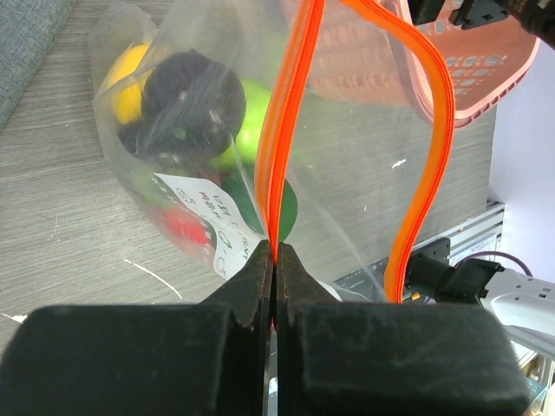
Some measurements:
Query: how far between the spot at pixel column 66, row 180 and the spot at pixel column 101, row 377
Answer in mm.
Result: 313 millimeters
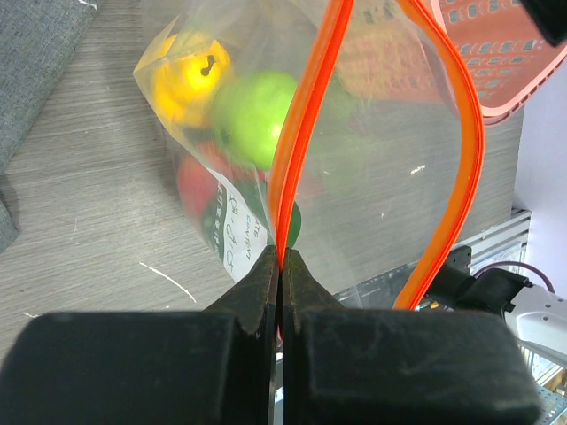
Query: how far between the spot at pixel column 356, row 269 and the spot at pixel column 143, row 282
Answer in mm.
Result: 294 millimeters
